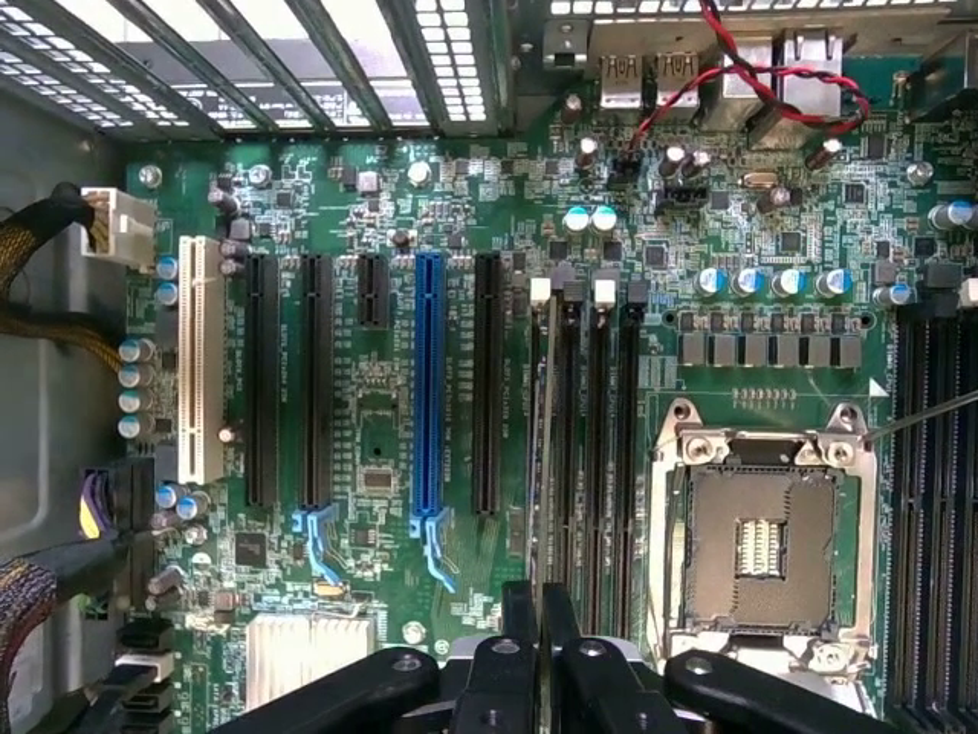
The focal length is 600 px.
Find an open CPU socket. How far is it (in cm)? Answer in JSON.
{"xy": [758, 542], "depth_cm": 20.9}
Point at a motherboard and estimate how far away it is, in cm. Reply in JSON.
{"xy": [373, 505], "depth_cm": 22.0}
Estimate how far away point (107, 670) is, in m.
0.22
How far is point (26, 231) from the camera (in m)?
0.16
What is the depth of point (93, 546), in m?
0.17
